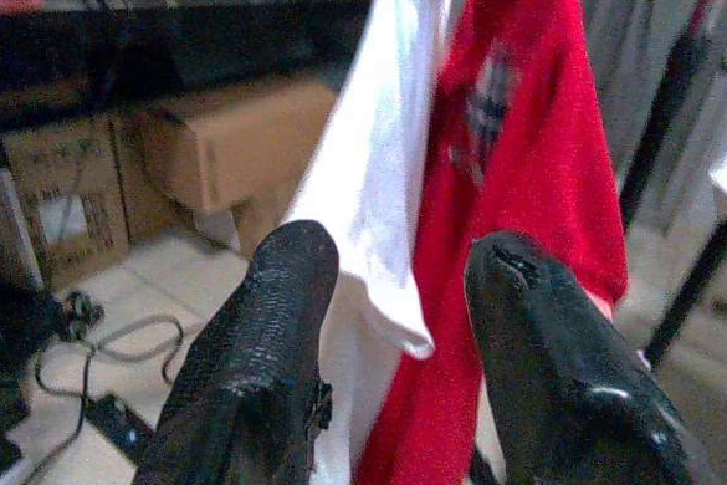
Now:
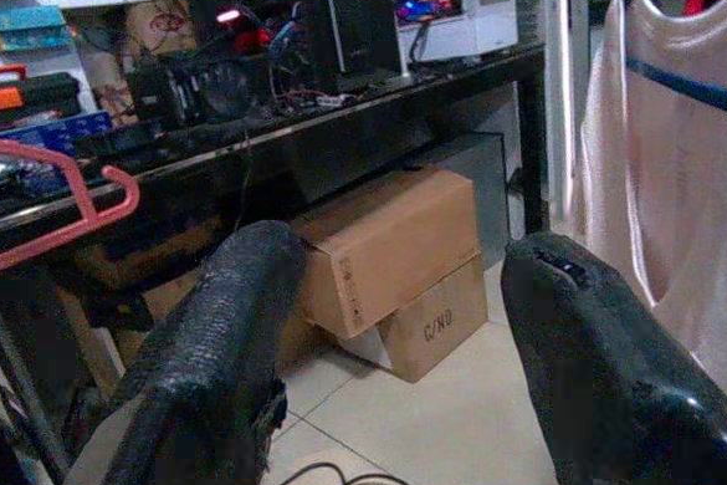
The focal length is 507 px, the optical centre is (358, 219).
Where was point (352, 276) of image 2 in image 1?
[214, 158]
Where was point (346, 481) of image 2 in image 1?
[183, 334]
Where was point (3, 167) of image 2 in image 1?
out of view
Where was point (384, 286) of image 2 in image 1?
[243, 172]
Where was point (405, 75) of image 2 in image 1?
out of view
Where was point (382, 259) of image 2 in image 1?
[245, 146]
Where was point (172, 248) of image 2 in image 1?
[33, 98]
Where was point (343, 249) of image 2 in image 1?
[209, 131]
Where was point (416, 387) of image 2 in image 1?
hidden
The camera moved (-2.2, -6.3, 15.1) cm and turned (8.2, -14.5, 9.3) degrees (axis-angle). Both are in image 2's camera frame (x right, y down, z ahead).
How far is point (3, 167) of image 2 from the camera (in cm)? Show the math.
In image 1: out of view, so can't triangulate
Depth ≈ 71.5 cm
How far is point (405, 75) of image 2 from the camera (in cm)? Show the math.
In image 1: out of view, so can't triangulate
Depth ≈ 119.6 cm
